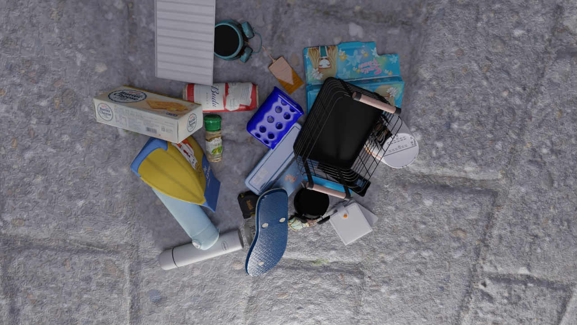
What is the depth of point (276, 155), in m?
1.016
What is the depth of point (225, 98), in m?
0.921
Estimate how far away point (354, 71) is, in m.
0.935
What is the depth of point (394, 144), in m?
0.938
